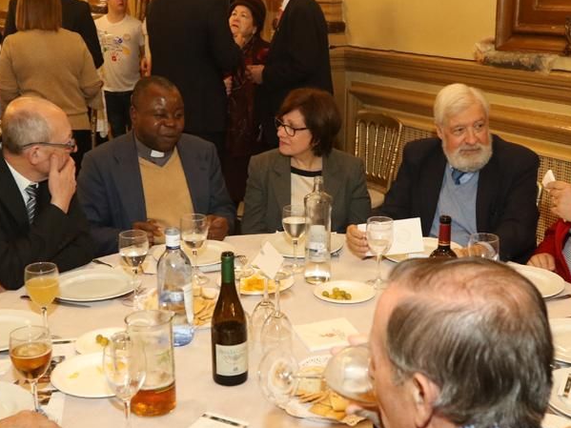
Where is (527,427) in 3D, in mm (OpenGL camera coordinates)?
(336, -296, -1115)

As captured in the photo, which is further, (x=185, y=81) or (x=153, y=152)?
(x=185, y=81)

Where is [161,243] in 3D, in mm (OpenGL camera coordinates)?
(-462, -111, -3011)

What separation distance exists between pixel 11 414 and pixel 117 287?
74 cm

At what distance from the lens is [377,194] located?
5272 mm

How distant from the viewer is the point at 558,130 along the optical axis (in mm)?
4403

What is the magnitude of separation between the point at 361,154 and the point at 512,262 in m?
2.61

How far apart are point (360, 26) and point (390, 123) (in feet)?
3.81

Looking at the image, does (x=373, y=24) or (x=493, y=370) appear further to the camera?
(x=373, y=24)

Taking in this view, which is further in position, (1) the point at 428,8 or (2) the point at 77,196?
(1) the point at 428,8

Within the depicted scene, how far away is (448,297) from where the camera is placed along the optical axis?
3.66 feet

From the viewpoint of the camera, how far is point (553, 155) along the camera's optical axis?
450 cm

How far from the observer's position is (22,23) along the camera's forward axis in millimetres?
5391

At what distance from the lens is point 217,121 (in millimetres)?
5335

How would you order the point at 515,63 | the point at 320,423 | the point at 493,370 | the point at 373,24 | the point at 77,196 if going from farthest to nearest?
1. the point at 373,24
2. the point at 515,63
3. the point at 77,196
4. the point at 320,423
5. the point at 493,370

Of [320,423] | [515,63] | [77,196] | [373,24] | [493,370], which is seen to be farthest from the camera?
[373,24]

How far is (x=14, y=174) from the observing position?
285 centimetres

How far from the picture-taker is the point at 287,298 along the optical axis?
2393 mm

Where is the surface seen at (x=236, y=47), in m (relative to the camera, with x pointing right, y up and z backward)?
(-0.31, 1.07, -5.23)

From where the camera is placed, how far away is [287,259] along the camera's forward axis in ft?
8.89

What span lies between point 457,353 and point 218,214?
8.21 ft

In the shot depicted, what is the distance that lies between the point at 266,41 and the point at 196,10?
1100 mm

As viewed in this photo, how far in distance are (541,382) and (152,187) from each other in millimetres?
2544
